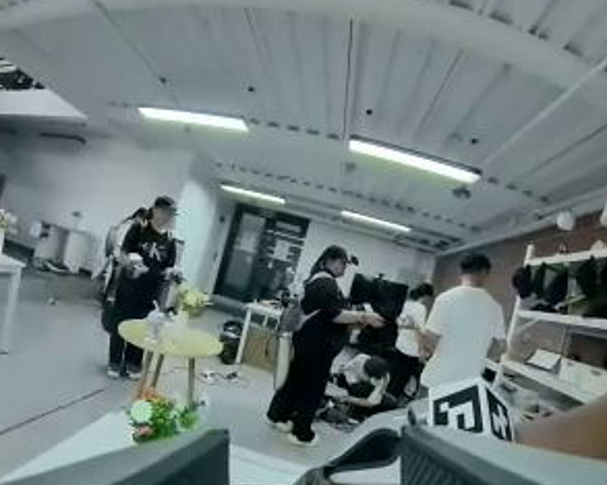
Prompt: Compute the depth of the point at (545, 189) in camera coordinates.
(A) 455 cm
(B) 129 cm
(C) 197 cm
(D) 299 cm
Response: D

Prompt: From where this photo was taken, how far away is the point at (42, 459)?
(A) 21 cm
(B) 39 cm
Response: B

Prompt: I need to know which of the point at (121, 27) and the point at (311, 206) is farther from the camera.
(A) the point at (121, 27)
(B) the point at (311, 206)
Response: B

